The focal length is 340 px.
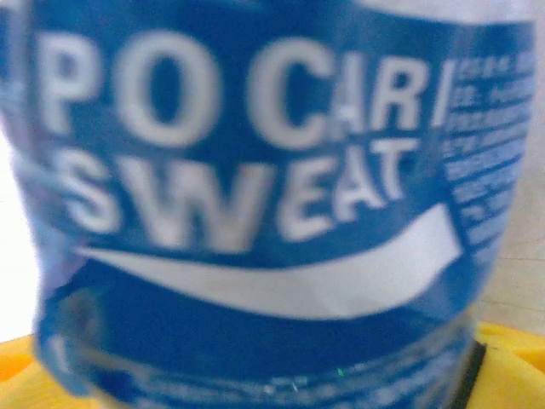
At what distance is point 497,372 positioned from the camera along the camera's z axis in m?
0.066

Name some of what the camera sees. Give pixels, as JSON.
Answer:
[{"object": "blue-labelled bottle", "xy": [272, 197]}]

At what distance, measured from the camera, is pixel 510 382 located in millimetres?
62

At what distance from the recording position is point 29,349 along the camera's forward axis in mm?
73

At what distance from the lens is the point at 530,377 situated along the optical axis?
5.9 centimetres
